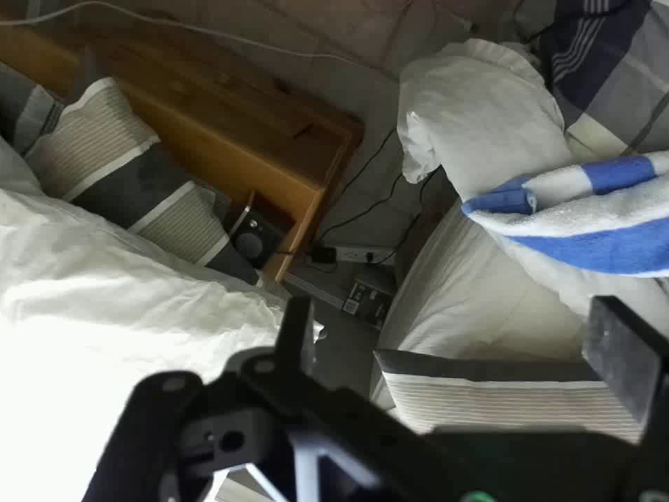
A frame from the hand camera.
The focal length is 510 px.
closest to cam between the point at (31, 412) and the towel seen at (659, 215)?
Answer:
The towel seen at (659, 215)
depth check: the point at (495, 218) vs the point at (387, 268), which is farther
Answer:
The point at (387, 268)
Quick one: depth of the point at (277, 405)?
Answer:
10.2 cm
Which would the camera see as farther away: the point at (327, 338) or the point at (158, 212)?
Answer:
The point at (327, 338)
